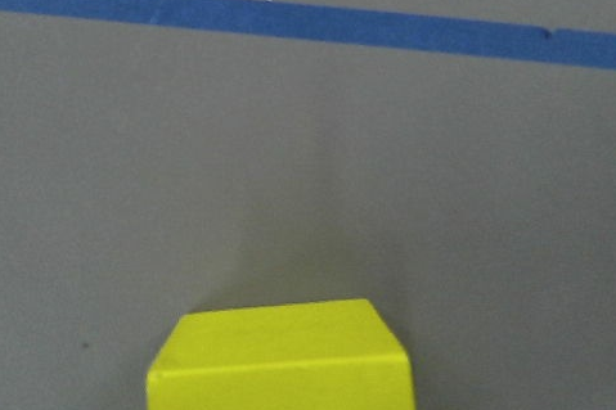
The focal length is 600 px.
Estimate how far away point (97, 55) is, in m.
0.168
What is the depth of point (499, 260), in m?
0.161
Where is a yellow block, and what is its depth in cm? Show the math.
Pixel: (304, 368)
Edge pixels: (152, 367), (409, 367)
Size in pixels = 409 − 152 = 257 px
True size ≈ 5.0 cm
Depth = focal length × true size / size in pixels = 600 × 5.0 / 257 = 11.7 cm
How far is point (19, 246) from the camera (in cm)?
16.7
